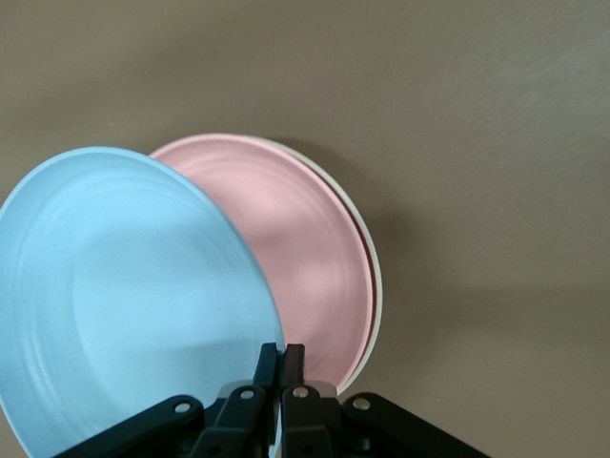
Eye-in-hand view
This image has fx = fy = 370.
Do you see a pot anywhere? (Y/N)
N
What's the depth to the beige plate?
about 8.7 inches
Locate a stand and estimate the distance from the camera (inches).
I can't see the stand here.
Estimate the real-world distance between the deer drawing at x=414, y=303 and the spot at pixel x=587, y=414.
I can't see the deer drawing here.
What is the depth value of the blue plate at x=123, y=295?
about 7.3 inches
